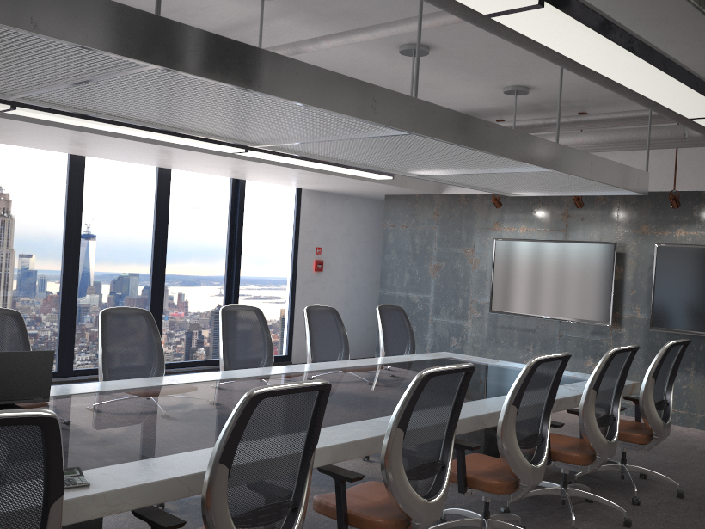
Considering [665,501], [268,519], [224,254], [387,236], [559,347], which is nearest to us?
[268,519]

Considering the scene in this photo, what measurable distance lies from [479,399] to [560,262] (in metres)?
4.63

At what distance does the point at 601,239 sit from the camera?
8.88m

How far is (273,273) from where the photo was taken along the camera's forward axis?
1080 cm

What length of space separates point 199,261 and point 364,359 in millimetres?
4199

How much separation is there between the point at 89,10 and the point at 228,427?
1.55 m

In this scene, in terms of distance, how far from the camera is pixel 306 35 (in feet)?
20.0

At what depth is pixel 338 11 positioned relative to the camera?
5.45 meters

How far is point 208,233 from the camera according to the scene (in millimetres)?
10010

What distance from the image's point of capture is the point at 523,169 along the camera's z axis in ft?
18.1

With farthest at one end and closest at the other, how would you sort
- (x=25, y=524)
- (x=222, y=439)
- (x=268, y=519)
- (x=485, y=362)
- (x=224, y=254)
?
1. (x=224, y=254)
2. (x=485, y=362)
3. (x=268, y=519)
4. (x=222, y=439)
5. (x=25, y=524)

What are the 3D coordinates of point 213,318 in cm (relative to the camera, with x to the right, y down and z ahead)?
(-185, 72, 1014)

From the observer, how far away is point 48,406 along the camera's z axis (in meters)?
3.91

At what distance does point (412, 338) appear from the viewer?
7392 mm

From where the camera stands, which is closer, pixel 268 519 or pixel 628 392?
pixel 268 519

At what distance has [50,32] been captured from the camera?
263 centimetres

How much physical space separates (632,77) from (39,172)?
682cm

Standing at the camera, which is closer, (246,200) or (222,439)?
(222,439)

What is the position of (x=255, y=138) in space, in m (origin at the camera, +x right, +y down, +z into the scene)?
(-0.61, -0.80, 4.83)

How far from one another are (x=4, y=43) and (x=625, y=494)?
16.2 ft

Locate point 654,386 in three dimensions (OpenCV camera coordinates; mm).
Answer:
(2210, 893, 5566)

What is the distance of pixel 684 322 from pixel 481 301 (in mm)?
2621

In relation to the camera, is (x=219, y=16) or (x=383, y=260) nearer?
(x=219, y=16)
